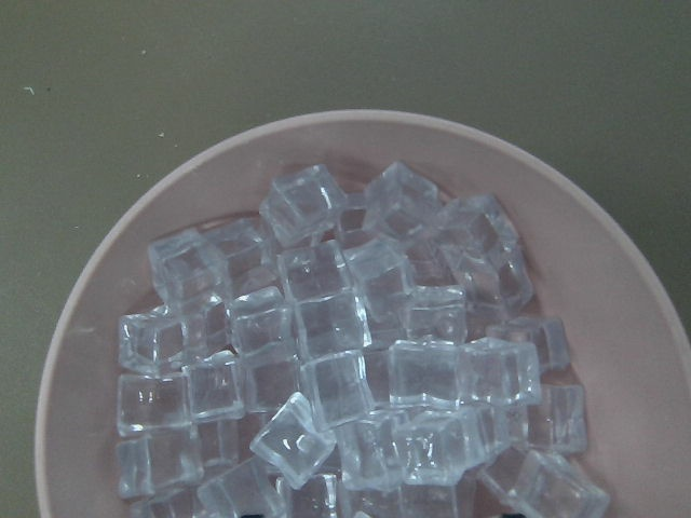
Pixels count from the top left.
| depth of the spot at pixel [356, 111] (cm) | 15.8 |
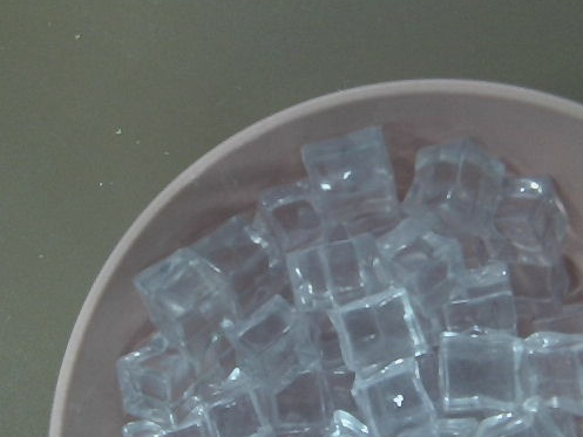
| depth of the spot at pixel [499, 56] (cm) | 23.6 |
